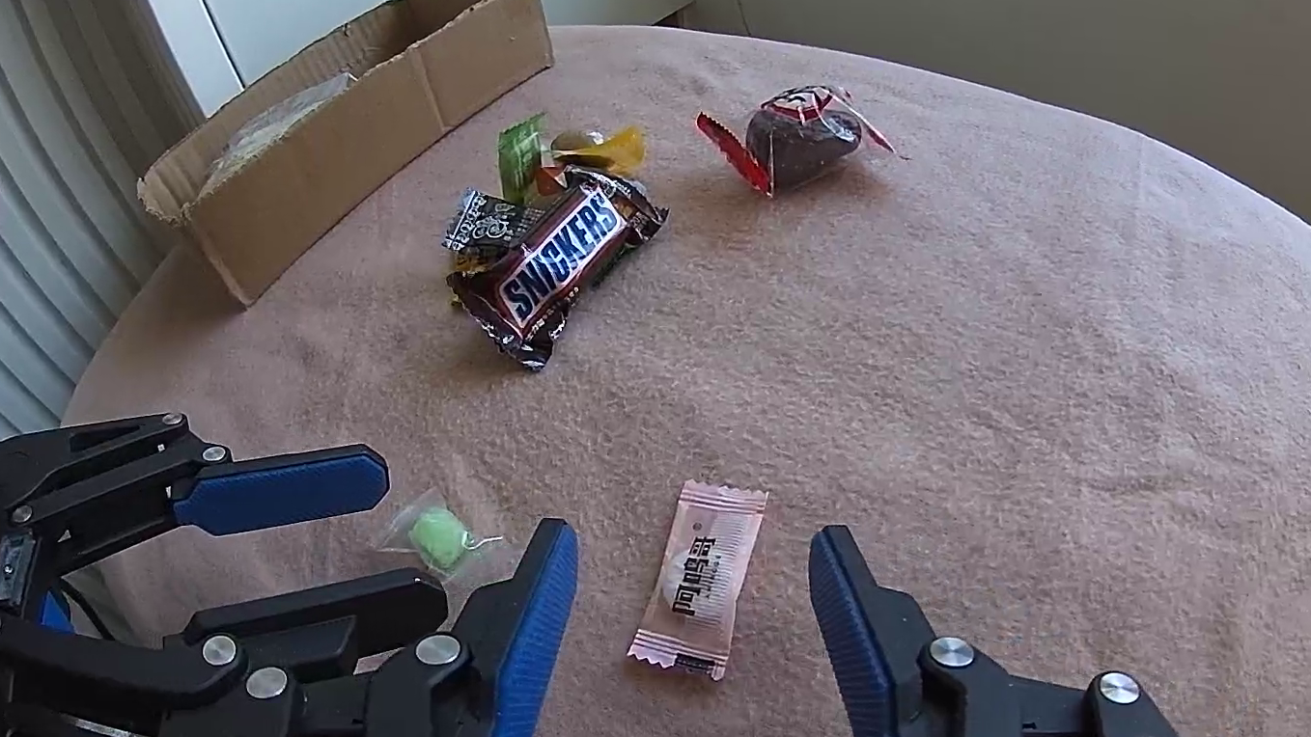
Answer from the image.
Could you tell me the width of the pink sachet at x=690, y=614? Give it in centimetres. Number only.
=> 2.0
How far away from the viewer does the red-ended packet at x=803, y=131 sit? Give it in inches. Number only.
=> 8.2
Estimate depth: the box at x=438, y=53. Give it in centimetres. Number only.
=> 26.0
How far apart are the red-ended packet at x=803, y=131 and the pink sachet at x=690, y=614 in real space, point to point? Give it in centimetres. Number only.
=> 17.3
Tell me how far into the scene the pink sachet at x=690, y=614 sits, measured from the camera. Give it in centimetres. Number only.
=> 13.1
